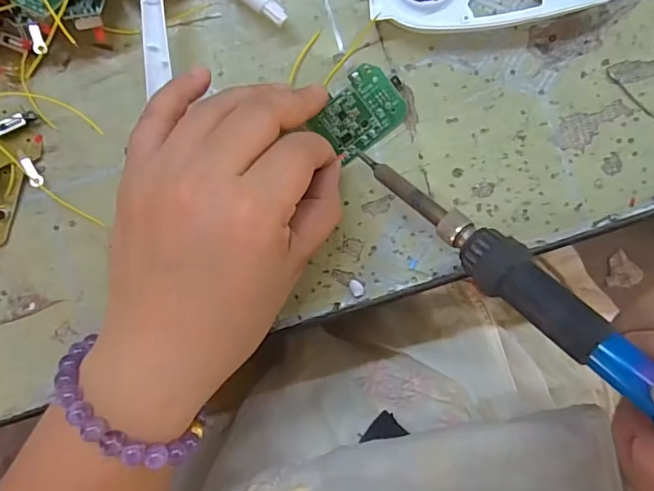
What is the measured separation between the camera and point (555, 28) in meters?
0.226

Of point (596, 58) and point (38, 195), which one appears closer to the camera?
point (596, 58)

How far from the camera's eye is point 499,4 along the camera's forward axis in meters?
0.227

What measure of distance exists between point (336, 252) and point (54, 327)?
0.149 m

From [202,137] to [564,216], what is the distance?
0.559 feet

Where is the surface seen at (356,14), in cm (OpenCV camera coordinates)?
(1.5, -11.2, 23.0)

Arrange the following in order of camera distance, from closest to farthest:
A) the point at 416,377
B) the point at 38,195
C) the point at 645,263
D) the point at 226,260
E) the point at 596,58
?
the point at 226,260, the point at 596,58, the point at 38,195, the point at 416,377, the point at 645,263

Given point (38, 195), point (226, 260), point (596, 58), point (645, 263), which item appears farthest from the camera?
point (645, 263)

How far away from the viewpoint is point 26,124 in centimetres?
24.5

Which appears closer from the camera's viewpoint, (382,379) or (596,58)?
(596,58)

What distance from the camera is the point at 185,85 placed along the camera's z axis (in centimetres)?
20.3

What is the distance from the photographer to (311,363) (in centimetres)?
34.0

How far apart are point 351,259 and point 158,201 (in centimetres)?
10.4

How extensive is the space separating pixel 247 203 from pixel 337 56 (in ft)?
0.348

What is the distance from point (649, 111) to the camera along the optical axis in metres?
0.229

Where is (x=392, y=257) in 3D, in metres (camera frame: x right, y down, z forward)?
(0.032, 0.005, 0.248)

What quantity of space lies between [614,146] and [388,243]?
11.7cm

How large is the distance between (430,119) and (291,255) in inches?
3.85

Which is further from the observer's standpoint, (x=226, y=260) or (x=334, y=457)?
(x=334, y=457)

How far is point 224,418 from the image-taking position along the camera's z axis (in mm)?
353

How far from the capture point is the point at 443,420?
0.965ft

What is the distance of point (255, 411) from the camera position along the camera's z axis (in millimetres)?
324

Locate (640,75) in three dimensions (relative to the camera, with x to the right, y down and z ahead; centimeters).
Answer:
(14.9, -8.1, 22.7)
